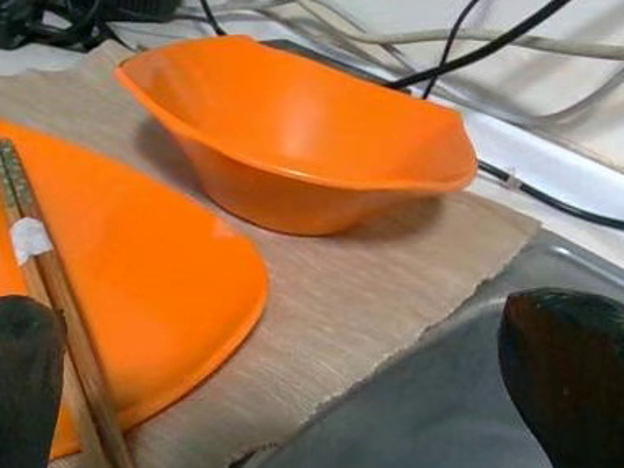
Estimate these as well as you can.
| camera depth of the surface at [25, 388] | 0.078 metres. |
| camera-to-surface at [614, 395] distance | 0.078 metres. |
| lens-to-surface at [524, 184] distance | 0.470 metres. |
